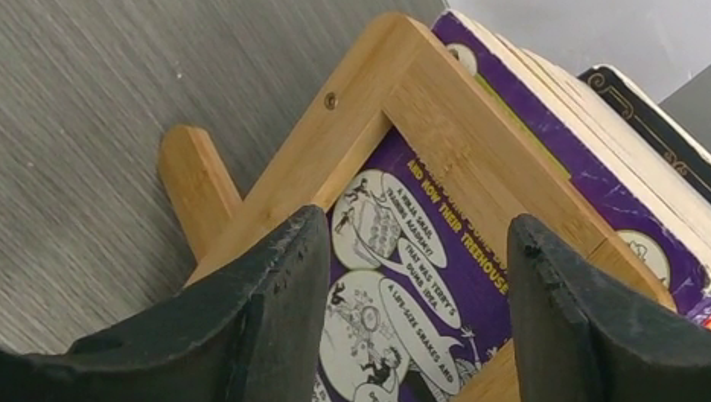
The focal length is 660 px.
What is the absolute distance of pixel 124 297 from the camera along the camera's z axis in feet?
1.040

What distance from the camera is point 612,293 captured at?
0.093 metres

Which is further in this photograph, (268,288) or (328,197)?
(328,197)

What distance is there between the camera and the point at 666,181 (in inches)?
8.61

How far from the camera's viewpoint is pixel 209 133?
0.350 metres

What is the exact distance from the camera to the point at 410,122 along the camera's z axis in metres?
0.220

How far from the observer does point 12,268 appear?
283 mm

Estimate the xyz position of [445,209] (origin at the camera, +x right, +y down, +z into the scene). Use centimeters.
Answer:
(3.0, 0.3, 21.7)

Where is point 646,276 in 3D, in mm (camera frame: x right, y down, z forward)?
(74, 19, 162)

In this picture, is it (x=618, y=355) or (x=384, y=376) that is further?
(x=384, y=376)

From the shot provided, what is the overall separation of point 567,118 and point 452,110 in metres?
0.037

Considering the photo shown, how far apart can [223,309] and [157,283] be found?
0.819ft

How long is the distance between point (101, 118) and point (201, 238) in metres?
0.073

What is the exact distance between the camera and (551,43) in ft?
1.665

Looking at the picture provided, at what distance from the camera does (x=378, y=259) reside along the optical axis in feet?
0.777

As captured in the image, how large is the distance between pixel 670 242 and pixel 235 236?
17.3 centimetres

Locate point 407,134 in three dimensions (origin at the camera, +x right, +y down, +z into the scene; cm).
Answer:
(1.8, -2.2, 22.0)

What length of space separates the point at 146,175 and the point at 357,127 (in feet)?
0.436

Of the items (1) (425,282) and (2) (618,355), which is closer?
(2) (618,355)

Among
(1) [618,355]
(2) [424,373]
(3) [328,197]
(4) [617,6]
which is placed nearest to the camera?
(1) [618,355]

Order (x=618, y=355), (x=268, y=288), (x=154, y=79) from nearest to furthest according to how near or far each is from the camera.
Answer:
(x=618, y=355)
(x=268, y=288)
(x=154, y=79)

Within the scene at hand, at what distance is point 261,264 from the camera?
0.370 feet
